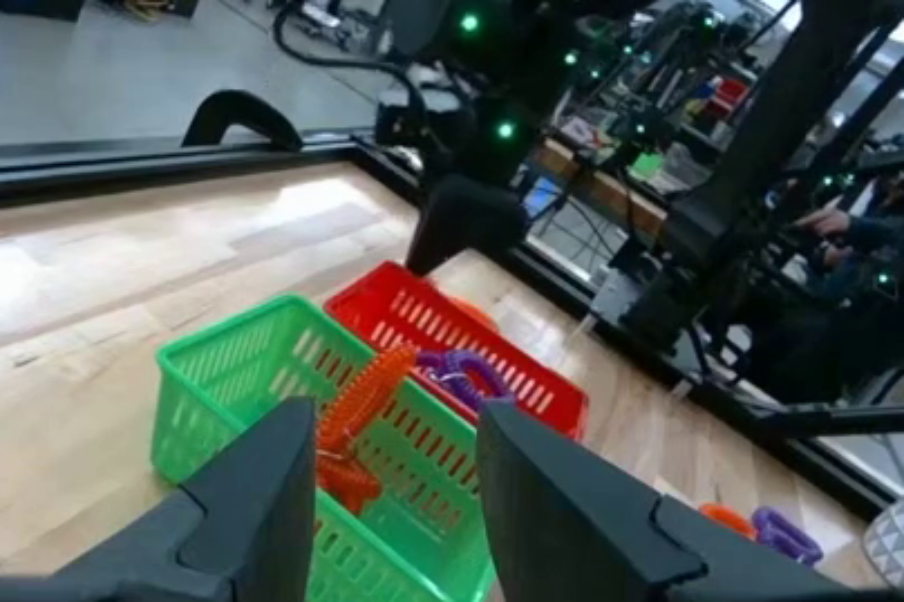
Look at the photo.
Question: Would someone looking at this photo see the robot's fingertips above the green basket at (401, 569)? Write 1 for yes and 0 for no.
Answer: 1

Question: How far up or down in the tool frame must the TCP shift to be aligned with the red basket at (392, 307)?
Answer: 10.0 cm down

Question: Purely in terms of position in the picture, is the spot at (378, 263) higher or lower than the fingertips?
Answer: higher

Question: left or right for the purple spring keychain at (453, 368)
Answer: right

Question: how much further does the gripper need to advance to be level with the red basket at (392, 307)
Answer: 34.0 cm

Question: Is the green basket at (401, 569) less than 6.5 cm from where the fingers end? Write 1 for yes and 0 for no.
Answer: 0

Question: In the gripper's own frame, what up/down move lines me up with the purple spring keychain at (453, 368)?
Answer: 11.5 cm down

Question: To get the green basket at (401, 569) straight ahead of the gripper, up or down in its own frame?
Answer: down

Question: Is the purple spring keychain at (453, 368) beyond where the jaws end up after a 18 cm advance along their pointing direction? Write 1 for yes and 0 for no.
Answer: 1

